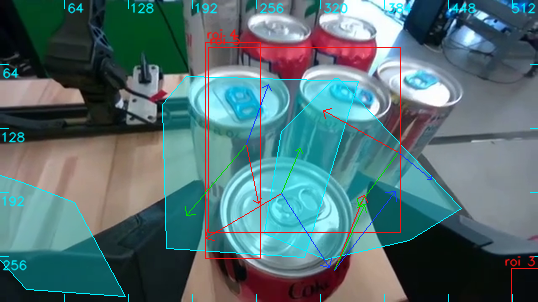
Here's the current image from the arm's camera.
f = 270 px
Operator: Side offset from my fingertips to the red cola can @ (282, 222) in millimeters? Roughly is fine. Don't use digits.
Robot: five millimetres left
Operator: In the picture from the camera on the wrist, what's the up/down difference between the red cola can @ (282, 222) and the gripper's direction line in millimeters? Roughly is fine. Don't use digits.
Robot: nine millimetres down
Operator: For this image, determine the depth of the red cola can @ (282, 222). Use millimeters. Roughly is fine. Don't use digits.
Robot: one hundred six millimetres
